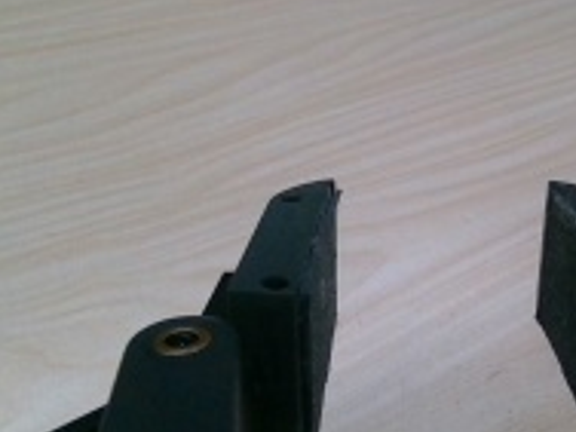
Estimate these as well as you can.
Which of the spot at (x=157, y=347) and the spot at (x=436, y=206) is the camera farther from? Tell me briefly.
the spot at (x=436, y=206)

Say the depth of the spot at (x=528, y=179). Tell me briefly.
It's roughly 0.271 m from the lens.

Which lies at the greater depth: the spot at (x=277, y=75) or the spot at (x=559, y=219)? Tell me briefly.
The spot at (x=277, y=75) is more distant.

